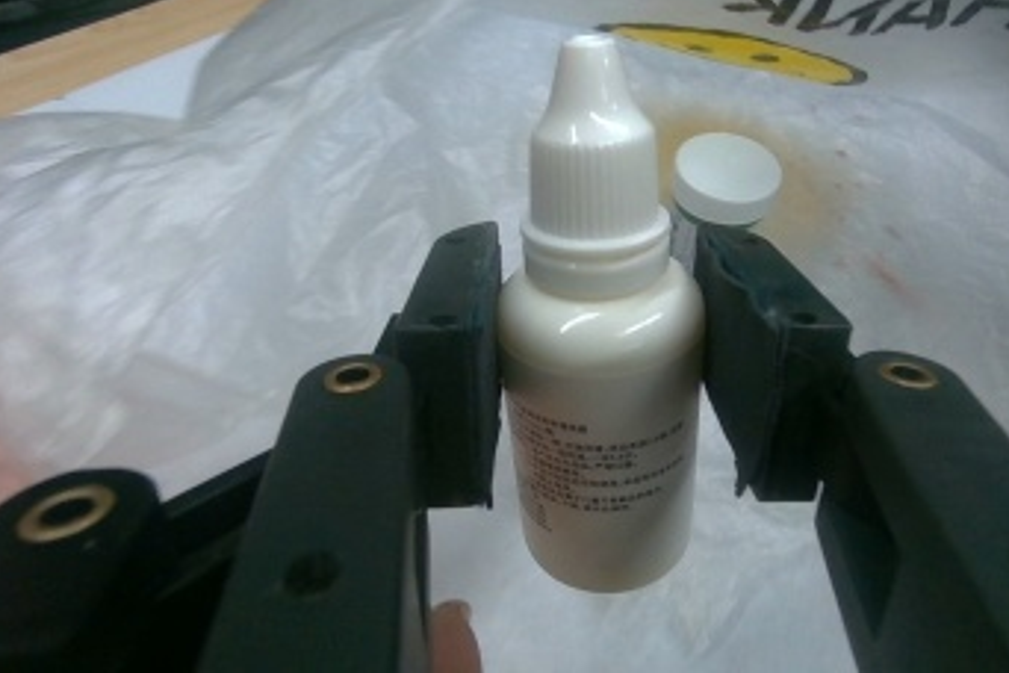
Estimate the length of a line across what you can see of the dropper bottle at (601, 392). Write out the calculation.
Actual size ~ 9.1 cm
Endpoints: (601, 36), (601, 591)
Size in the image = 591 - 36 = 555 px
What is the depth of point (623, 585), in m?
0.114
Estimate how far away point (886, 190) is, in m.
0.316
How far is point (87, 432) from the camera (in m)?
0.214
